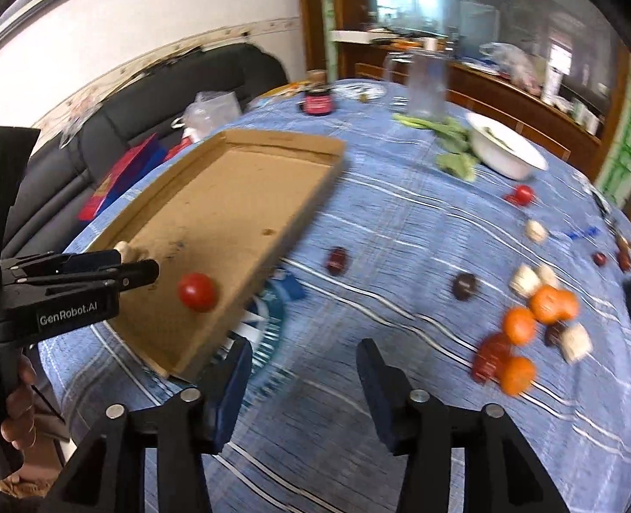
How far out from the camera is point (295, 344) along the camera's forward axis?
188 mm

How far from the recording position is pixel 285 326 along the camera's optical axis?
197 millimetres

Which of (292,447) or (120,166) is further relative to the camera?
(120,166)

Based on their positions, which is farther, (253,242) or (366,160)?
(366,160)

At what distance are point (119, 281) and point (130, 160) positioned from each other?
2.370ft

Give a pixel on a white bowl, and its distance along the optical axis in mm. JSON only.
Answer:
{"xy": [502, 151], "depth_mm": 287}

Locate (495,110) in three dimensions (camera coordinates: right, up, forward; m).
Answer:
(0.635, 0.522, 0.665)

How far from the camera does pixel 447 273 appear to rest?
22.3cm

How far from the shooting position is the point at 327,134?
39.5cm

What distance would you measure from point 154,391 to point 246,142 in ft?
1.125

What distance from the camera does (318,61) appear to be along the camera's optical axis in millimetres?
1244

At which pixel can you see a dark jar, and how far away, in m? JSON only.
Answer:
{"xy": [319, 102], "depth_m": 0.435}

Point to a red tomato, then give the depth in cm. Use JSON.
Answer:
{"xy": [196, 291], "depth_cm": 19.3}

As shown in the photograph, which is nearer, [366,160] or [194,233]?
[194,233]

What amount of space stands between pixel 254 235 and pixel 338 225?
84mm

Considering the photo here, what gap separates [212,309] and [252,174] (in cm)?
19.6

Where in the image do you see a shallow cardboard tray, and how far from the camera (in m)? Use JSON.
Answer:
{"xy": [306, 202], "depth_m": 0.239}

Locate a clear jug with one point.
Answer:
[428, 85]

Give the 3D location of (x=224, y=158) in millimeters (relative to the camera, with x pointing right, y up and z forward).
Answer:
(-138, 153, 371)

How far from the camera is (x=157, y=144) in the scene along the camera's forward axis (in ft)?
2.248

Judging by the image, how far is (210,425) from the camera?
0.196ft

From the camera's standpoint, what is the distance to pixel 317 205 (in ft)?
0.897
